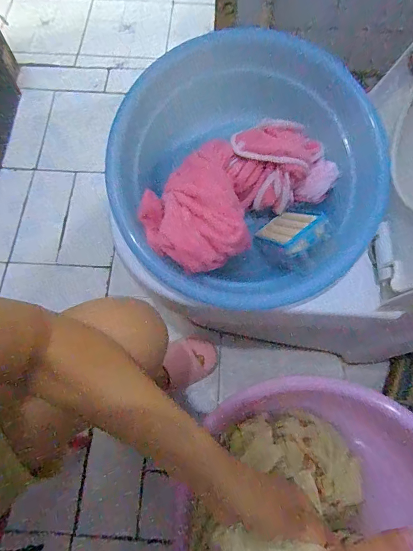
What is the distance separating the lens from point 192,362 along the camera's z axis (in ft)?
2.73

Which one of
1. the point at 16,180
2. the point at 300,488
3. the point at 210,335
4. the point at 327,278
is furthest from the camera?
the point at 16,180

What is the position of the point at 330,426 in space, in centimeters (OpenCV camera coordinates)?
(16.2, 19.7, 46.9)

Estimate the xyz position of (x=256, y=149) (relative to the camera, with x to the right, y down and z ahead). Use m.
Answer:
(0.071, -0.178, 0.510)

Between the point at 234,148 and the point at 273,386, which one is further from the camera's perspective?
the point at 234,148

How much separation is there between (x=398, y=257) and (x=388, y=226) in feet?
0.17

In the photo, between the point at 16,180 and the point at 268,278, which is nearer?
the point at 268,278

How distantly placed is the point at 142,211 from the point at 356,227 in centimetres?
30.3

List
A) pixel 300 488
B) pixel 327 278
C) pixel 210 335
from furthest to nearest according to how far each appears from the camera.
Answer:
1. pixel 210 335
2. pixel 327 278
3. pixel 300 488

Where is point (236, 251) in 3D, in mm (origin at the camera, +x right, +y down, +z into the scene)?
(40, -32, 485)

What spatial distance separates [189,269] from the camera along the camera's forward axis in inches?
19.25

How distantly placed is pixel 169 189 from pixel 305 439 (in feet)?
1.23

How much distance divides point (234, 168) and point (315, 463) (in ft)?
1.33

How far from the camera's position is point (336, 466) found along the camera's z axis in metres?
0.44

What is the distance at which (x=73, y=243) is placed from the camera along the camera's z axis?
96.5cm

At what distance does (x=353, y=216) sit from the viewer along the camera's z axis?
0.52 meters

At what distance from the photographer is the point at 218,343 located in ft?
2.76

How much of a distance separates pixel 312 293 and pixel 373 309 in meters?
0.09

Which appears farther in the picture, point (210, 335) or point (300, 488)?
point (210, 335)

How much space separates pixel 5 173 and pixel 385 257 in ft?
2.99

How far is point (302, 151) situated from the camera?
0.52 meters

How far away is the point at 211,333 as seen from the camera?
0.84 m

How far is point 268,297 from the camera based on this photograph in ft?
1.69
